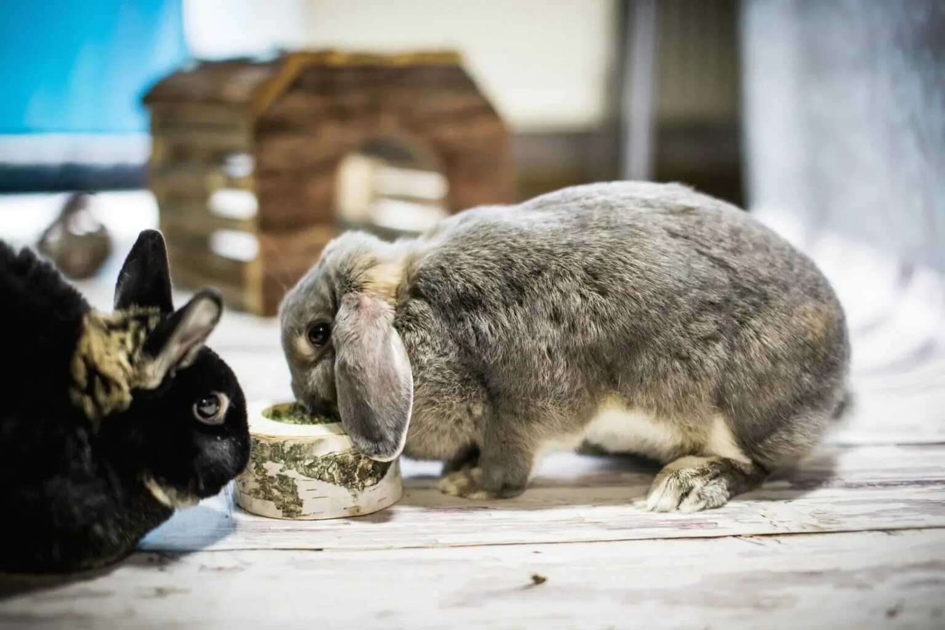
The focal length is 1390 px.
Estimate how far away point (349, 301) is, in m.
0.94
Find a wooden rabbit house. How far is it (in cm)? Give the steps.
Position in the image: (298, 153)
Opposite edges: (159, 199), (493, 107)
Apparent size = √((493 - 159)² + (199 - 107)²) = 346 px
True size ≈ 36.6 cm
Distance = focal length × true size / apparent size = 1390 × 36.6 / 346 = 147.0 cm
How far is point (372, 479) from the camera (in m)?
0.93
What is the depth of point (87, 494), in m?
0.81
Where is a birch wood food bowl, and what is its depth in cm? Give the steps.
Position in the image: (311, 469)
Opposite edges: (252, 451), (400, 497)
Apparent size = √((400 - 252)² + (497 - 451)²) = 155 px
True size ≈ 10.2 cm
Distance = focal length × true size / apparent size = 1390 × 10.2 / 155 = 91.5 cm
